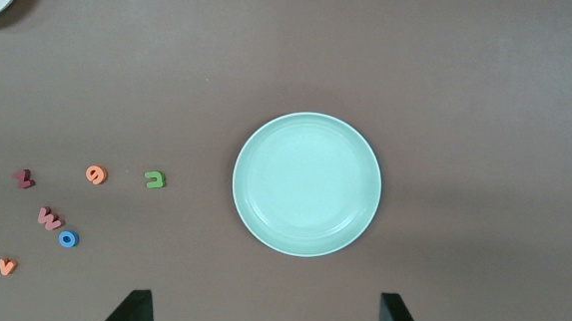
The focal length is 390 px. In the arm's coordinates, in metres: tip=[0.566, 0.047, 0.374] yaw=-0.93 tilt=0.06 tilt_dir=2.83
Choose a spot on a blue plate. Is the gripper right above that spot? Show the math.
Blue plate: at (306, 176)
Going straight down, the gripper lands at: (298, 163)
Offset right in the picture ≈ 0.012 m
Offset up in the picture ≈ -0.019 m
Picture right, in the arm's axes = (cos(yaw), sin(yaw)) = (cos(-0.93), sin(-0.93)) = (0.598, -0.802)
Picture up, in the arm's axes = (-sin(yaw), cos(yaw)) = (0.802, 0.598)
Move = offset right × picture right + offset up × picture up = 0.012 × (0.598, -0.802) + (-0.019) × (0.802, 0.598) = (-0.008, -0.021) m
Target = tip + move = (0.566, 0.047) + (-0.008, -0.021) = (0.558, 0.026) m
Length of the move = √((-0.008)² + (-0.021)²) = 0.022 m
Lined up (within 0.02 m)? 0.022 ≥ 0.02, so no
